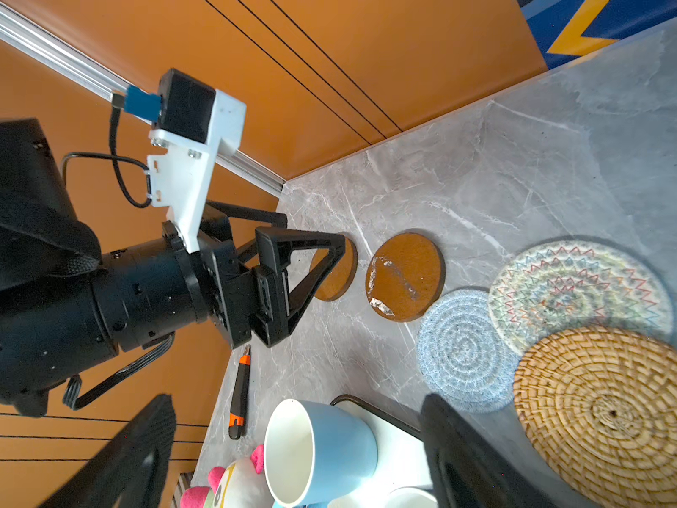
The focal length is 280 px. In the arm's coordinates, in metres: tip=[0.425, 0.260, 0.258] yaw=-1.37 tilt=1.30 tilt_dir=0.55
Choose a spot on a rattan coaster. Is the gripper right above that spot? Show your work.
Rattan coaster: pixel (616, 404)
Going straight down, the gripper lands at: (543, 448)
Error right in the image ≈ 0.052 m
Error up in the image ≈ 0.019 m
Image right, in the arm's axes = (cos(yaw), sin(yaw)) = (cos(-1.37), sin(-1.37)) = (0.199, -0.980)
Image up, in the arm's axes = (-sin(yaw), cos(yaw)) = (0.980, 0.199)
Move = error right · image right + error up · image up = 0.052 · (0.199, -0.980) + 0.019 · (0.980, 0.199) = (0.029, -0.047) m
New position = tip + move = (0.425, 0.260) + (0.029, -0.047) = (0.454, 0.213) m
Distance to move = √(0.029² + (-0.047)²) = 0.055 m
Lined up (within 0.02 m)? 0.055 ≥ 0.02, so no
